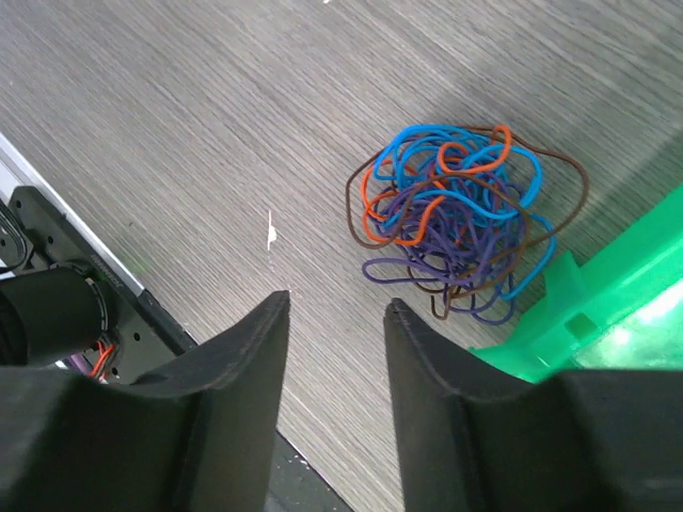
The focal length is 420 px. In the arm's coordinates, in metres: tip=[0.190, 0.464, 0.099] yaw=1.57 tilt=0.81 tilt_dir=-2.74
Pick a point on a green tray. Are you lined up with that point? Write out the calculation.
Green tray: at (619, 321)
Spot straight below the gripper: (396, 270)
Offset right in the image ~ 0.087 m
Offset up in the image ~ 0.004 m
Image right, in the arm's axes = (cos(yaw), sin(yaw)) = (cos(1.57), sin(1.57)) = (0.001, 1.000)
Image up, in the arm's axes = (-sin(yaw), cos(yaw)) = (-1.000, 0.001)
Move = offset right * image right + offset up * image up = 0.087 * (0.001, 1.000) + 0.004 * (-1.000, 0.001) = (-0.004, 0.087) m
New position = tip + move = (0.190, 0.464) + (-0.004, 0.087) = (0.186, 0.551) m
Distance to move = sqrt((-0.004)**2 + 0.087**2) = 0.087 m
Lined up (within 0.02 m)? 0.087 >= 0.02, so no
